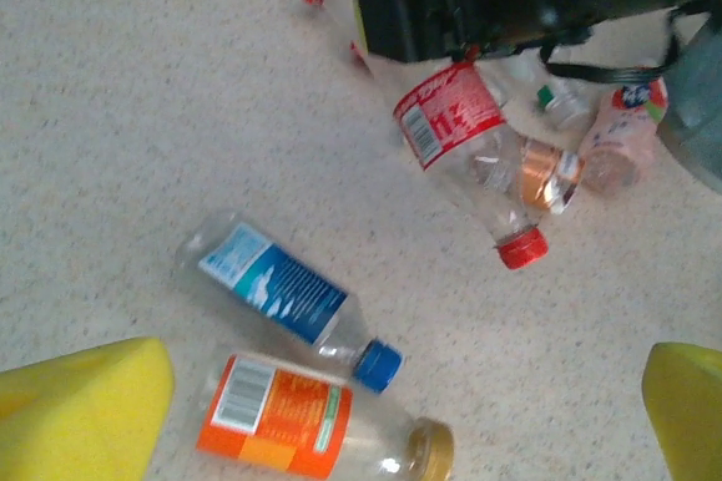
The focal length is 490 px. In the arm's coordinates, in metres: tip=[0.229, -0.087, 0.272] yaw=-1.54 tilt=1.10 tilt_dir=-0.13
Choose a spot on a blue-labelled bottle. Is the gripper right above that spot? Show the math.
Blue-labelled bottle: pixel (228, 252)
Going straight down, the gripper lands at: (294, 463)
Gap right in the image ≈ -0.057 m
Gap up in the image ≈ 0.118 m
Image right, in the arm's axes = (cos(yaw), sin(yaw)) = (cos(-1.54), sin(-1.54)) = (0.031, -1.000)
Image up, in the arm's axes = (-sin(yaw), cos(yaw)) = (1.000, 0.031)
Move = gap right × image right + gap up × image up = -0.057 × (0.031, -1.000) + 0.118 × (1.000, 0.031) = (0.116, 0.061) m
Goal = tip + move = (0.229, -0.087) + (0.116, 0.061) = (0.345, -0.026) m
Length of the move = √(0.116² + 0.061²) = 0.131 m
Lined up (within 0.02 m)? 0.131 ≥ 0.02, so no
